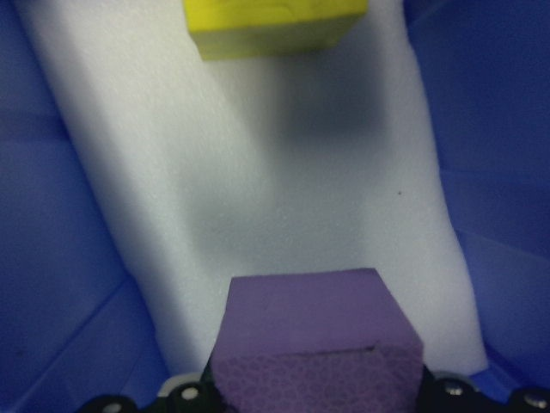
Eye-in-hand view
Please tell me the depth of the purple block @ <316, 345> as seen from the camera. 10.8 centimetres.
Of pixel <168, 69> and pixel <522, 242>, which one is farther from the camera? Pixel <168, 69>.
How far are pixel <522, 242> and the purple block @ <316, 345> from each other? 11.3 centimetres.
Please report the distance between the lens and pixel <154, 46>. 19.1 centimetres.
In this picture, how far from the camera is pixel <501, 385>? 21.7 centimetres.
